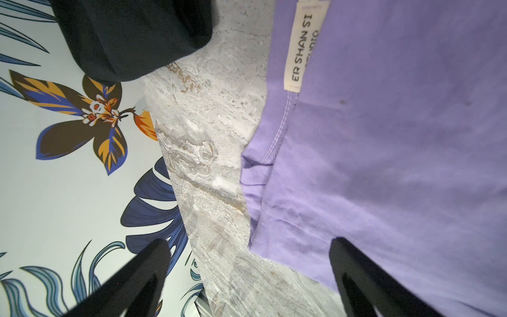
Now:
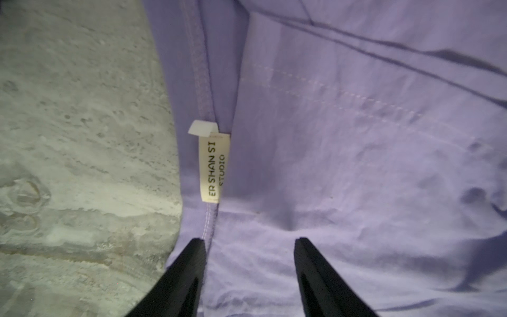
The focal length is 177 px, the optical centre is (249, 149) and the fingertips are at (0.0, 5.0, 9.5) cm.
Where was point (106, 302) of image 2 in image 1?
[238, 238]
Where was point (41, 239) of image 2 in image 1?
[210, 182]
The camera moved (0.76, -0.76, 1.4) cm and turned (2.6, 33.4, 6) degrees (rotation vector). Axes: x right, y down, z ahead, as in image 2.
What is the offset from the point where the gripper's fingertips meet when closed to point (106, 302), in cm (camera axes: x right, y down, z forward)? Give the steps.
In image 1: (238, 238)
Lens distortion: small, but non-square pixels can throw off triangulation
Depth ≈ 15.1 cm
Right of the camera ≈ -12.2 cm
Down from the camera ≈ 12.2 cm
From the fingertips = (right, down, depth) − fingertips = (-12.2, 12.2, 15.1) − (0.0, 5.0, 9.5) = (-12.2, 7.2, 5.6) cm
Between the fingers? no
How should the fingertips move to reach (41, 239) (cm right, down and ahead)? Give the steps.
In image 1: (210, 182)
Lens distortion: small
Without the rotation = (210, 182) rotated by (-2.6, -33.4, -6) degrees = (72, 218)
Disparity in x = 72 − 41 = 31 px
Pixels from centre = 72 − 249 = -177 px
Depth = (focal length × move right − pixels from centre × move ahead) / disparity = (177 × 0.76 − (-177) × 1.4) / 31 = (134.52 − (-247.8)) / 31 = 382.32 / 31 = 12.3 cm
Right of the camera ≈ -14.5 cm
Down from the camera ≈ 6.0 cm
From the fingertips = (right, down, depth) − fingertips = (-14.5, 6.0, 12.3) − (0.0, 5.0, 9.5) = (-14.5, 1.0, 2.8) cm
Between the fingers? no
